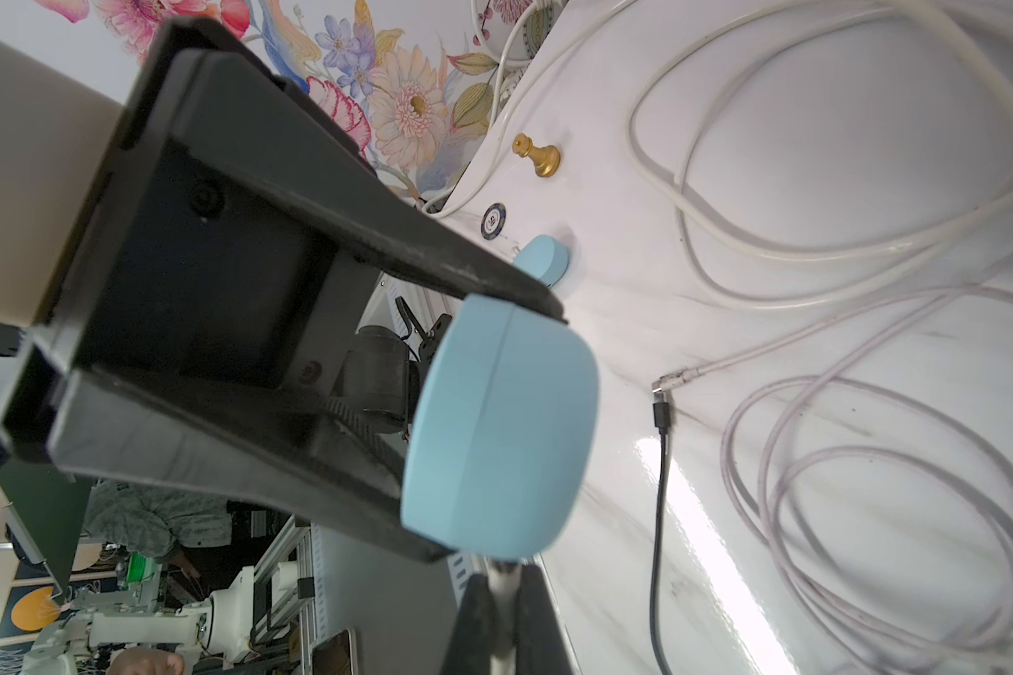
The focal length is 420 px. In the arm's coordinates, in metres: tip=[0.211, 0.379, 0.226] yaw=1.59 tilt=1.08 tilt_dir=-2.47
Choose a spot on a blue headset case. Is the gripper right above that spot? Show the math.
Blue headset case: pixel (503, 425)
Where the gripper would land: (771, 552)
Error right in the image ≈ 0.036 m (measured parallel to the ground, though from here the point appears left of the landing spot)
Error up in the image ≈ 0.030 m
Image right, in the arm's axes = (cos(yaw), sin(yaw)) = (cos(1.59), sin(1.59)) = (-0.019, 1.000)
Image up, in the arm's axes = (-sin(yaw), cos(yaw)) = (-1.000, -0.019)
Move = error right × image right + error up × image up = 0.036 × (-0.019, 1.000) + 0.030 × (-1.000, -0.019) = (-0.031, 0.035) m
Goal = tip + move = (0.211, 0.379) + (-0.031, 0.035) = (0.180, 0.414) m
Length of the move = √((-0.031)² + 0.035²) = 0.047 m
Lined up (within 0.02 m)? 0.047 ≥ 0.02, so no
